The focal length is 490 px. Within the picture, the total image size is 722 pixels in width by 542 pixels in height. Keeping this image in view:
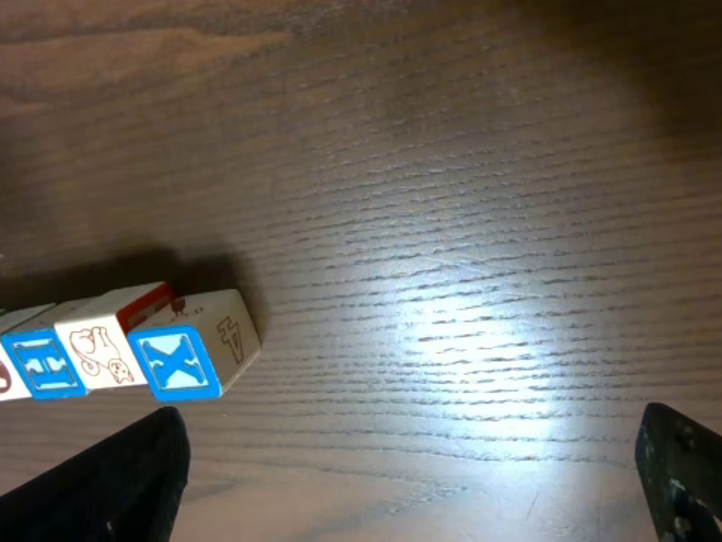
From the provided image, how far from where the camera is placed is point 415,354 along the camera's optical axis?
0.18m

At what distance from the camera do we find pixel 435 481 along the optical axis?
20.2 cm

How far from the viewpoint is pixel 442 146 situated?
150 mm

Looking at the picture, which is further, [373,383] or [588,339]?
[373,383]

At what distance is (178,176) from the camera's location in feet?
0.60

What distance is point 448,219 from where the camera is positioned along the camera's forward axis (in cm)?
15.8

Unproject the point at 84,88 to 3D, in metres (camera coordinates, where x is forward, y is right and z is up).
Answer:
(0.181, -0.097, 0.065)

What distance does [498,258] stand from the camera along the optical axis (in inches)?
6.24

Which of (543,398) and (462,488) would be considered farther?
(462,488)

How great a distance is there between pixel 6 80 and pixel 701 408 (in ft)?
0.90

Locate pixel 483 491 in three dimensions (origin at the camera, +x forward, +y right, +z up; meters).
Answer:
(0.197, 0.051, -0.091)

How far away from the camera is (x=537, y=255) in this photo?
0.15 meters

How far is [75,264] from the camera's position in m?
0.21

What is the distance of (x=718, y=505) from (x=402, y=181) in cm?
11.8

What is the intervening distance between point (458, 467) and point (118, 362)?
13.6 centimetres

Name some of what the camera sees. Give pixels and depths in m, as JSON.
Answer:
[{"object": "soft bright glare", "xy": [483, 325], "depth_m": 0.170}]

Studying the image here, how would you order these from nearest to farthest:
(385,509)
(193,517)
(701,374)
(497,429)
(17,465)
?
(701,374)
(497,429)
(385,509)
(193,517)
(17,465)

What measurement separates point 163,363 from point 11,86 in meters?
0.12
